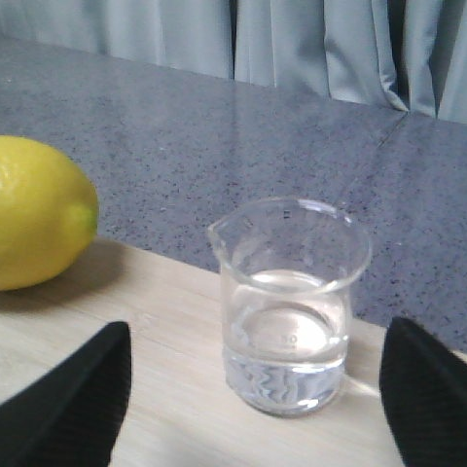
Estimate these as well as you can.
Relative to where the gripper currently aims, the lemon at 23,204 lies 8.8 centimeters to the left and 1.5 centimeters up.
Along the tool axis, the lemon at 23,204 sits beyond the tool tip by 7.0 centimeters.
